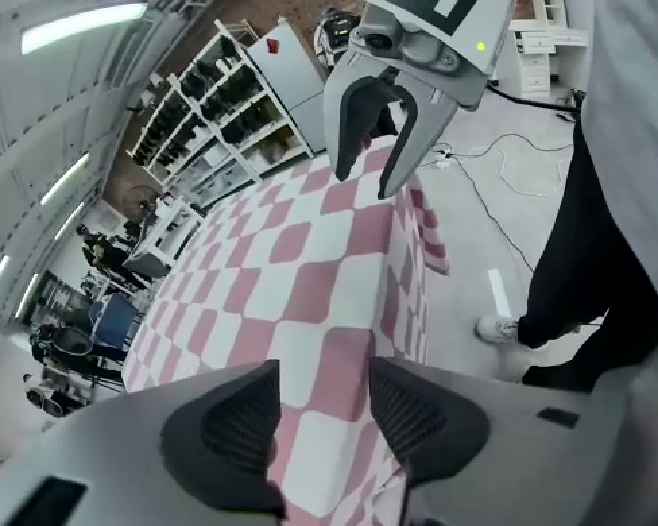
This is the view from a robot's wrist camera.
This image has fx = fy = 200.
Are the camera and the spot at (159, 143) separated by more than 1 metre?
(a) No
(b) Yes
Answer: b
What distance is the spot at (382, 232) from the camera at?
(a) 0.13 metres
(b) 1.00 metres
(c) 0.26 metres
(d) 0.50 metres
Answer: c
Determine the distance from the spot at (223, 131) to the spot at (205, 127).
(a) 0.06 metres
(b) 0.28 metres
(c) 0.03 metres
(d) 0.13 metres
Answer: b
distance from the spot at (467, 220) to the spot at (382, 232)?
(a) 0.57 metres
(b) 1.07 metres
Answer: b
